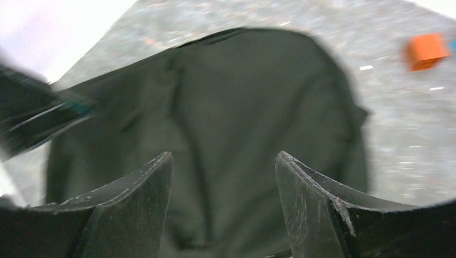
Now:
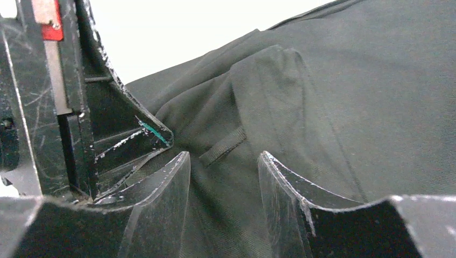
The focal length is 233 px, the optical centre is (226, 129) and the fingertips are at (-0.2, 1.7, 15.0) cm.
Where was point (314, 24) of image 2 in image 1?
[200, 49]
